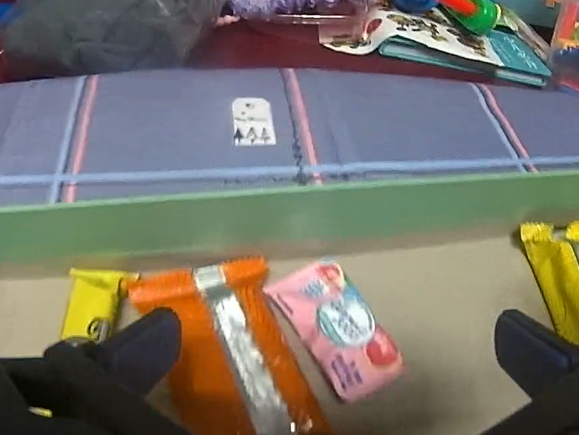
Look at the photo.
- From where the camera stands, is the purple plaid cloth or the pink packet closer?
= pink packet
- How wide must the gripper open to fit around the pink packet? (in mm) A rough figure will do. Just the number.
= 35
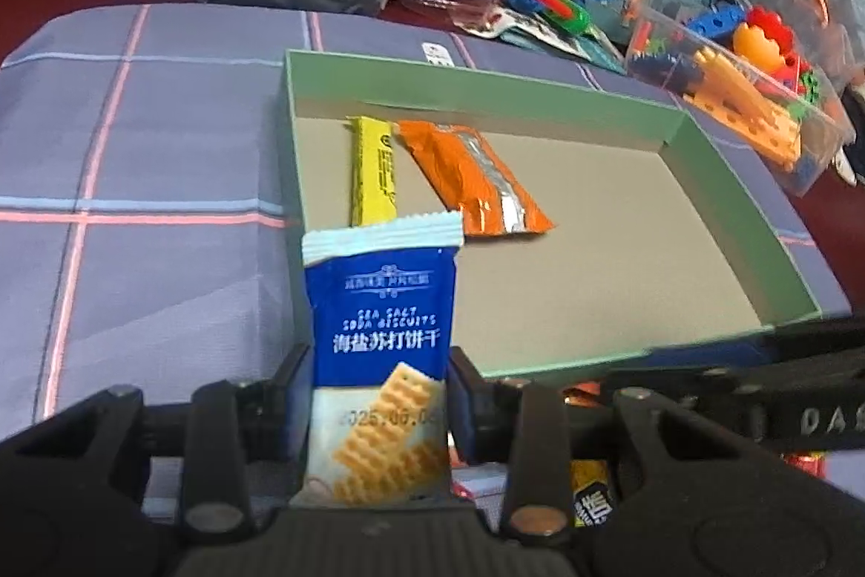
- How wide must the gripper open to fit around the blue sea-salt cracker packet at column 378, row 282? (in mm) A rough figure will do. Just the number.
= 38
